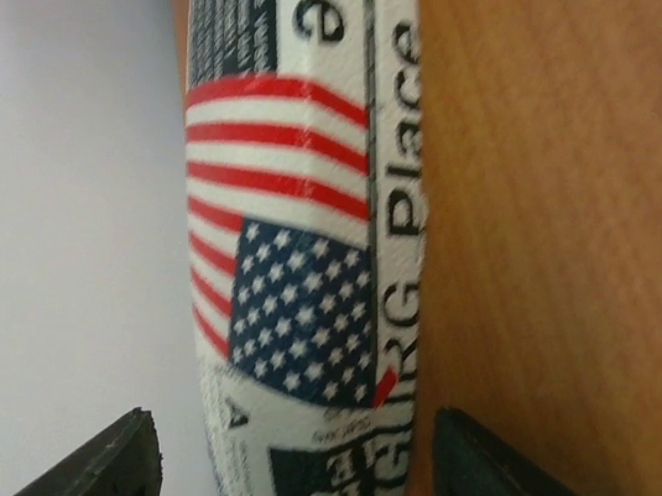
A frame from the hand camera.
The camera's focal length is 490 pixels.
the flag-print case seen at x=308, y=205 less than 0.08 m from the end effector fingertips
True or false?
true

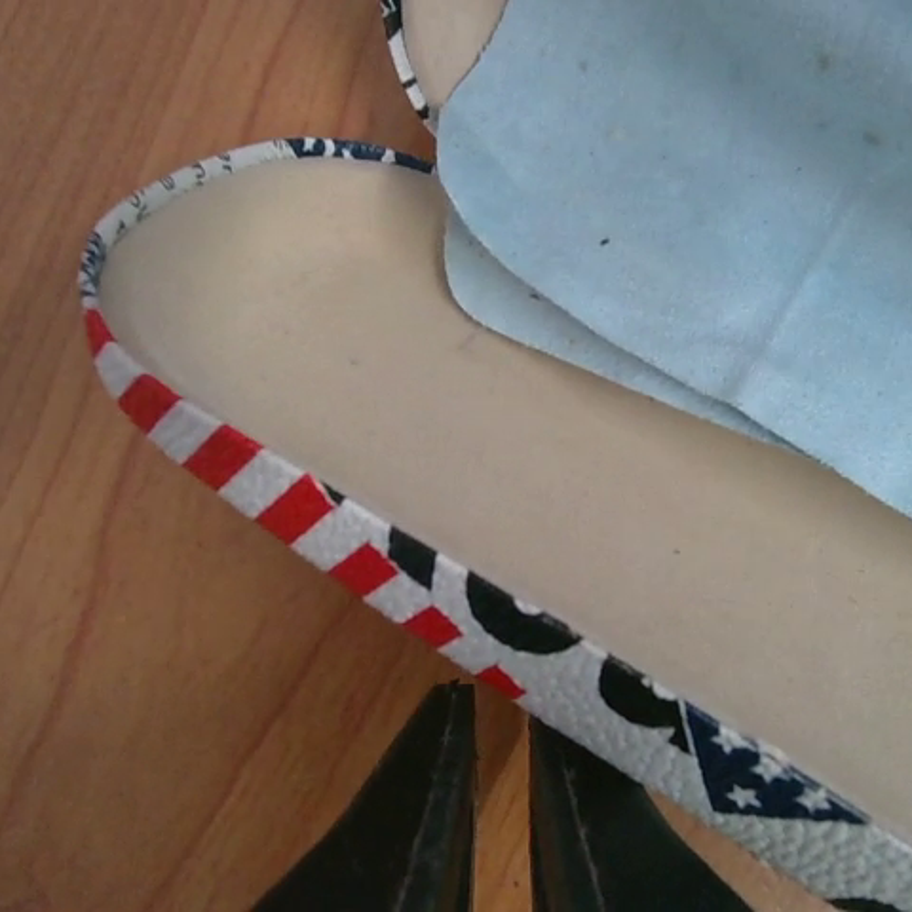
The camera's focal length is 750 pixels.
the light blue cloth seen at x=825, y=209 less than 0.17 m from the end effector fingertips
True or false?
true

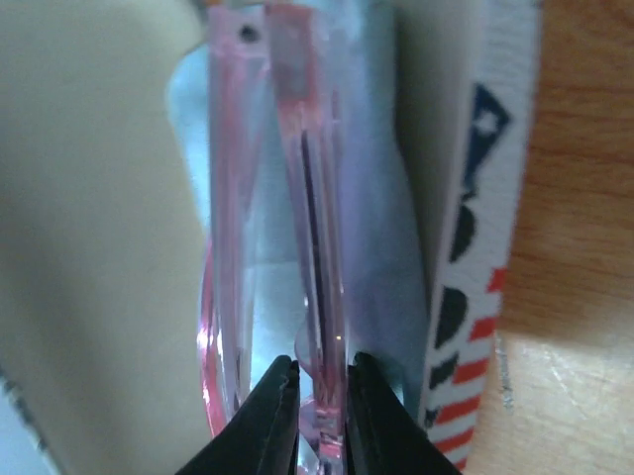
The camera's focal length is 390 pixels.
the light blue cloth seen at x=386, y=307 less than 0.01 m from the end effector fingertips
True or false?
false

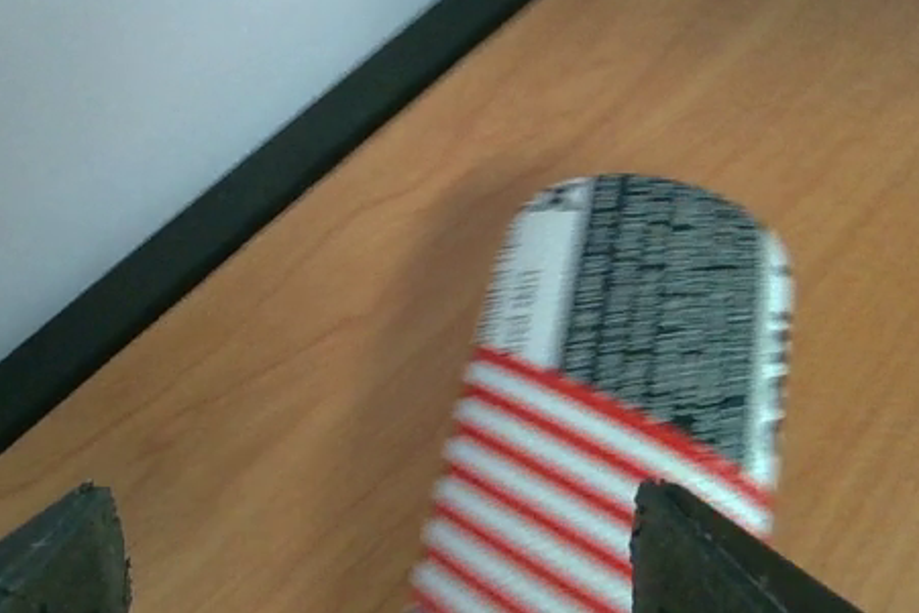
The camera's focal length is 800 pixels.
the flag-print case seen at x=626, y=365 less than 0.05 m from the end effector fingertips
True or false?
false

